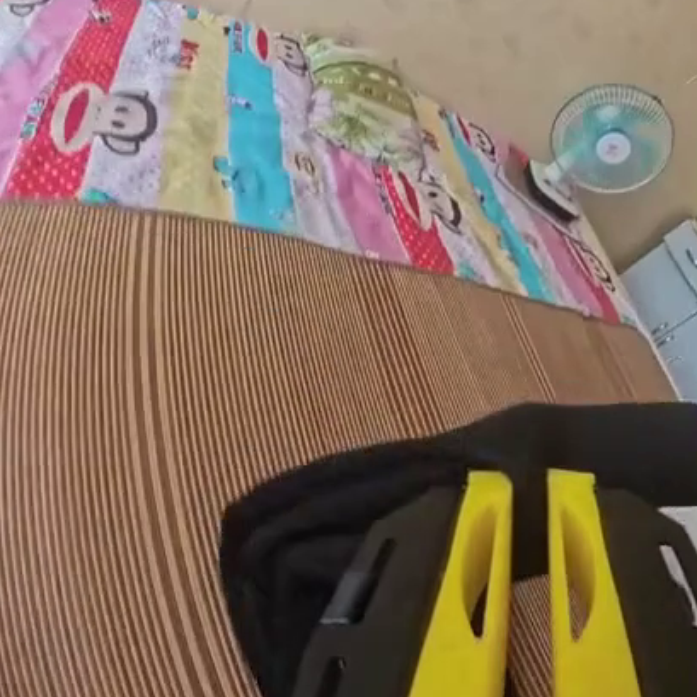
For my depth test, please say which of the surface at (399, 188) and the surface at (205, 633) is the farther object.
surface at (399, 188)
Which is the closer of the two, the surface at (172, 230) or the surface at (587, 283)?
surface at (172, 230)
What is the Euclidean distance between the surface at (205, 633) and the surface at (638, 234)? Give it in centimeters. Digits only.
242.6
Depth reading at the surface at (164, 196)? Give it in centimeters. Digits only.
64.8
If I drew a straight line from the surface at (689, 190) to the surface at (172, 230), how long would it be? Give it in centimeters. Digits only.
220.8
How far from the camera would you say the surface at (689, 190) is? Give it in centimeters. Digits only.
183.6
